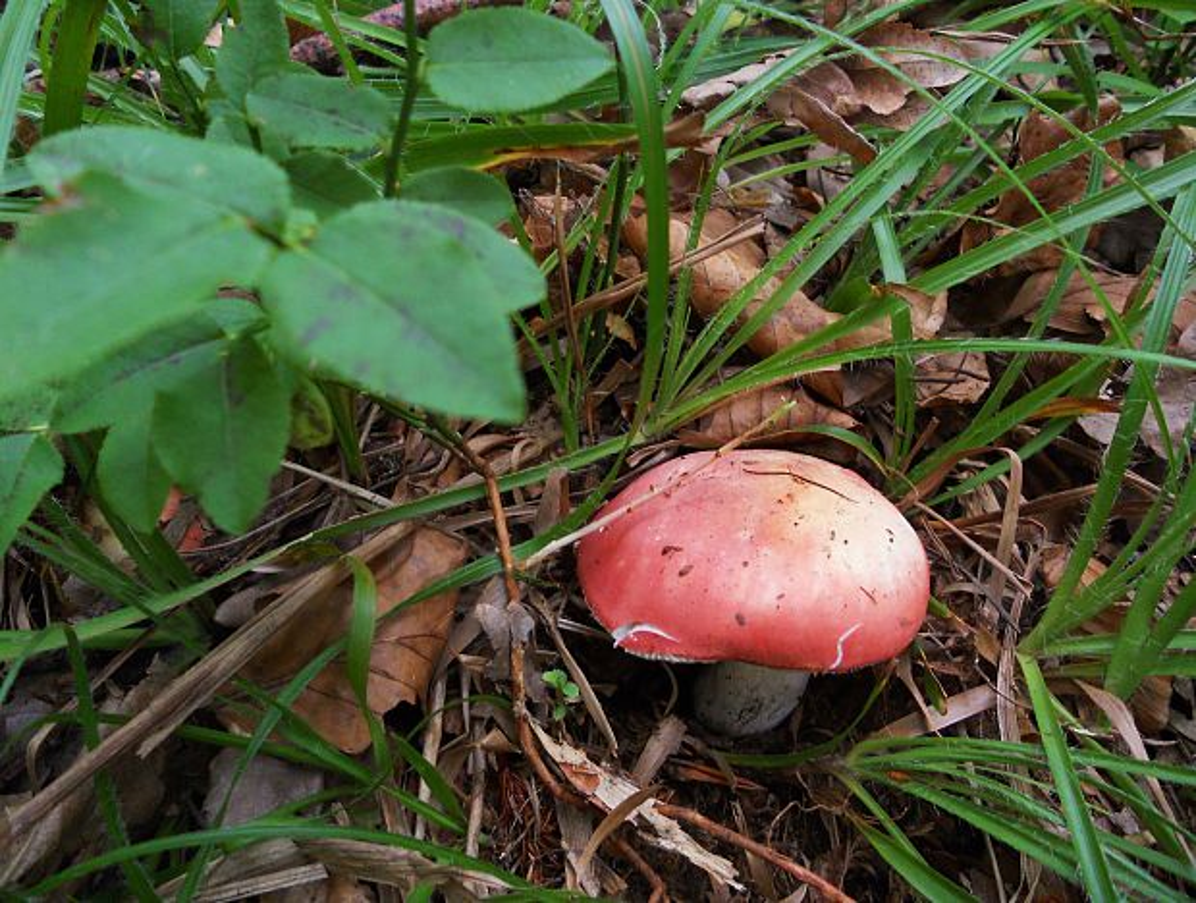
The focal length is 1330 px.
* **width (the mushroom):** 8cm
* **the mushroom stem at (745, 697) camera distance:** 33cm
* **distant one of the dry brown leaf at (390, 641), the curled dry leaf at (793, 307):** the curled dry leaf
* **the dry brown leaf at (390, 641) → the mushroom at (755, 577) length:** 9cm
